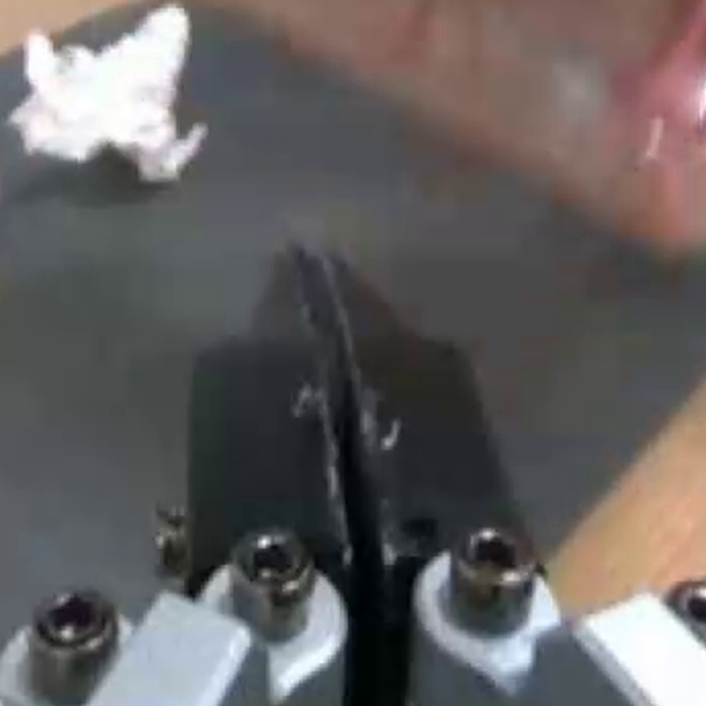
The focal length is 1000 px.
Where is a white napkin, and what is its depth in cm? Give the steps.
Position in the image: (93, 101)
Edges: (10, 118), (176, 92)
Size in the image = √((176 − 10)² + (118 − 92)²) = 168 px
Actual size ≈ 6.7 cm
Distance = focal length × actual size ÷ size in the image = 1000 × 6.7 ÷ 168 = 39.9 cm
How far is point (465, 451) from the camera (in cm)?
11.0
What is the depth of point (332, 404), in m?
0.118
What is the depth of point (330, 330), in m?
0.130
